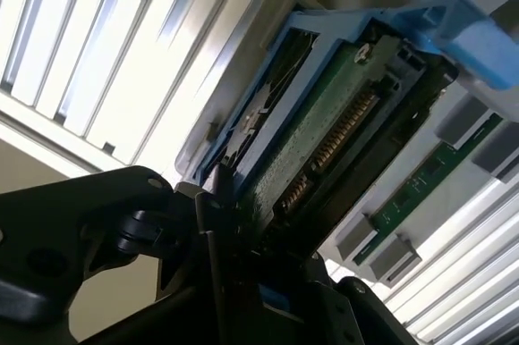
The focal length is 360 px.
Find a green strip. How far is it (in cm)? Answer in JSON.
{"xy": [444, 160], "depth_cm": 23.8}
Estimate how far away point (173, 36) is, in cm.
23.5
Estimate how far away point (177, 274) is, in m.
0.104
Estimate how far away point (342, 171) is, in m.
0.104
